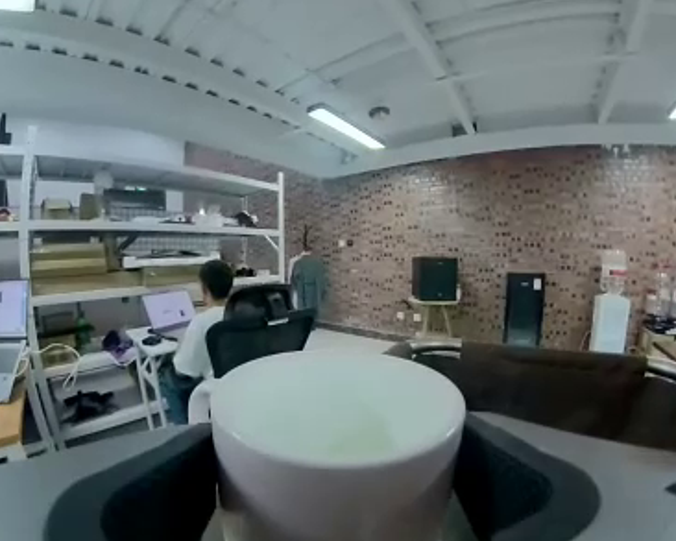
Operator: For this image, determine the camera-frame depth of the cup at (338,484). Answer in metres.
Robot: 0.07 m
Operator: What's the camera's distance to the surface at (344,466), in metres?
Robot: 0.07 m
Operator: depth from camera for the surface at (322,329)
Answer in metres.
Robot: 4.32 m
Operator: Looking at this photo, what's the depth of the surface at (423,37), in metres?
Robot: 1.56 m
